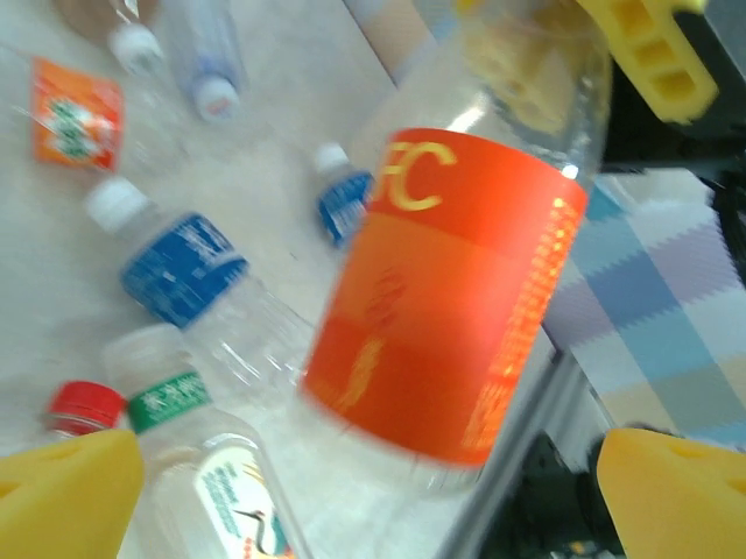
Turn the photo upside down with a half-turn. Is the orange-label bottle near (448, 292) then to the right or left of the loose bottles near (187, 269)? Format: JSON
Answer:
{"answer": "left"}
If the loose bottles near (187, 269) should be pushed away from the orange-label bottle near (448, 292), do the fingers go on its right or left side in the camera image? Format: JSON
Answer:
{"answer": "right"}
